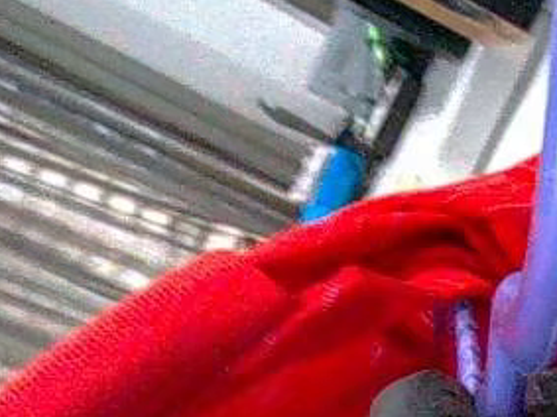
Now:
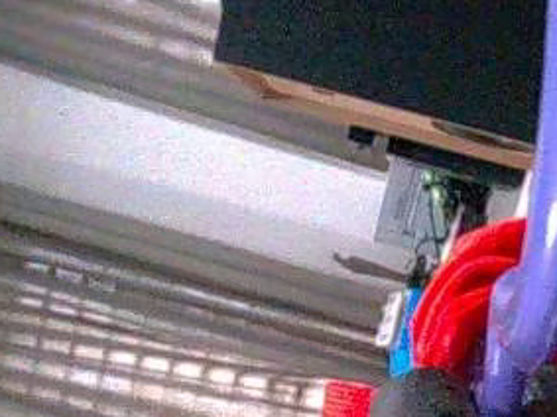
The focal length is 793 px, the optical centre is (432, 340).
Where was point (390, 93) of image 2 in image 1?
out of view
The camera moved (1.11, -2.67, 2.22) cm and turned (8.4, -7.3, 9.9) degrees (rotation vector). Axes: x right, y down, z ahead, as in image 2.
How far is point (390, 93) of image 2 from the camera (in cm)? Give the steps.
In image 1: out of view, so can't triangulate
Depth ≈ 74.1 cm
